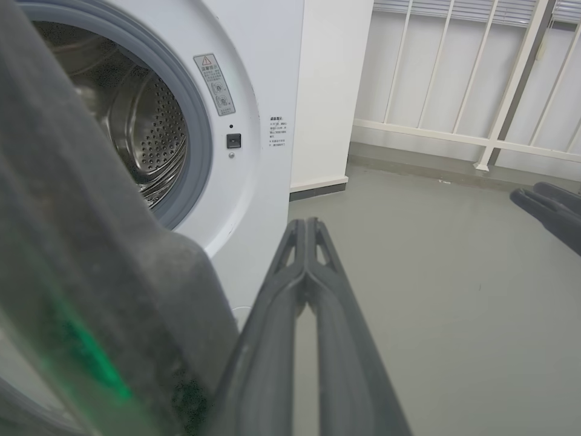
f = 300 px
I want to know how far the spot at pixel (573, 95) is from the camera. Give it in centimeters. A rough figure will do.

139 centimeters.

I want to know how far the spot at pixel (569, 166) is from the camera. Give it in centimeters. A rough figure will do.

160 centimeters.

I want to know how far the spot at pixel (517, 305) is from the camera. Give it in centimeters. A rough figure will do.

86 centimeters.

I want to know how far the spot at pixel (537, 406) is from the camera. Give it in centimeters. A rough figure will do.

60 centimeters.

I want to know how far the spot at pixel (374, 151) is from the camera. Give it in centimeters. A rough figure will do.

181 centimeters.

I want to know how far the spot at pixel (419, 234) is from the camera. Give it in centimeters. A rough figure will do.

117 centimeters.

